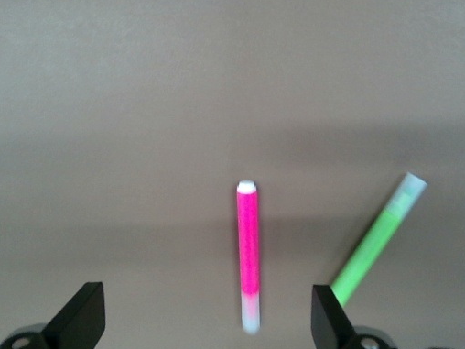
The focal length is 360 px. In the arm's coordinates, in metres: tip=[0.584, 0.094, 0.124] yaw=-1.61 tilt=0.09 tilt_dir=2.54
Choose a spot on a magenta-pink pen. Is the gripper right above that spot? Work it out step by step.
Magenta-pink pen: pixel (246, 188)
Spot straight below the gripper: (228, 206)
Error right in the picture ≈ 0.015 m
Error up in the picture ≈ 0.019 m
Picture right, in the arm's axes = (cos(yaw), sin(yaw)) = (cos(-1.61), sin(-1.61)) = (-0.039, -0.999)
Picture up, in the arm's axes = (-sin(yaw), cos(yaw)) = (0.999, -0.039)
Move = error right × picture right + error up × picture up = 0.015 × (-0.039, -0.999) + 0.019 × (0.999, -0.039) = (0.018, -0.016) m
Target = tip + move = (0.584, 0.094) + (0.018, -0.016) = (0.602, 0.078) m
Distance to move = √(0.018² + (-0.016)²) = 0.024 m
Lined up (within 0.02 m)? 0.024 ≥ 0.02, so no
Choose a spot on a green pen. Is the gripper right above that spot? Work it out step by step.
Green pen: pixel (411, 186)
Spot straight below the gripper: (228, 206)
Error right in the picture ≈ 0.143 m
Error up in the picture ≈ 0.020 m
Picture right, in the arm's axes = (cos(yaw), sin(yaw)) = (cos(-1.61), sin(-1.61)) = (-0.039, -0.999)
Picture up, in the arm's axes = (-sin(yaw), cos(yaw)) = (0.999, -0.039)
Move = error right × picture right + error up × picture up = 0.143 × (-0.039, -0.999) + 0.020 × (0.999, -0.039) = (0.014, -0.144) m
Target = tip + move = (0.584, 0.094) + (0.014, -0.144) = (0.598, -0.050) m
Distance to move = √(0.014² + (-0.144)²) = 0.145 m
Lined up (within 0.02 m)? 0.145 ≥ 0.02, so no
